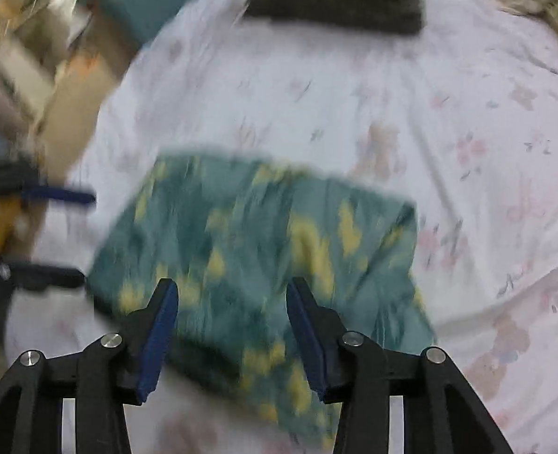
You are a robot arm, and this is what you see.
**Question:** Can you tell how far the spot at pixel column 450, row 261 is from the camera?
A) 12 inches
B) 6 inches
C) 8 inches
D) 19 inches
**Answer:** C

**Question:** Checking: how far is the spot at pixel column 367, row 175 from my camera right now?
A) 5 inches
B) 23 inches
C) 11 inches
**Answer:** C

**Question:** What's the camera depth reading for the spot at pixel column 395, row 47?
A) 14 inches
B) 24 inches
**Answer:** A

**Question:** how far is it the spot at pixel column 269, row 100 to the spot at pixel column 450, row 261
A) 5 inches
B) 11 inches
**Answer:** B

